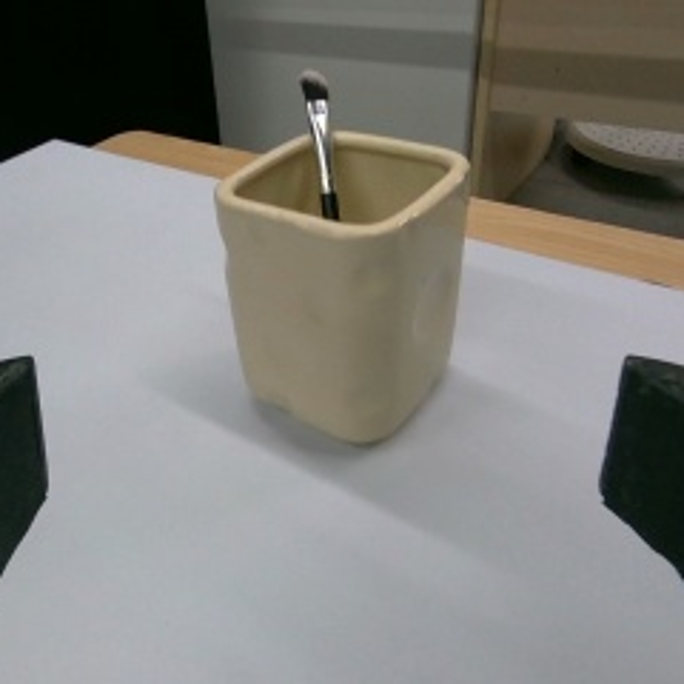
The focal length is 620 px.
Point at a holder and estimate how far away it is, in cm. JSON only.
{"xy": [343, 294], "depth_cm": 21.3}
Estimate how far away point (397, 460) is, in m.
0.261
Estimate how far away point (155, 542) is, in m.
0.241
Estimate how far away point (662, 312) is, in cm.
32.0
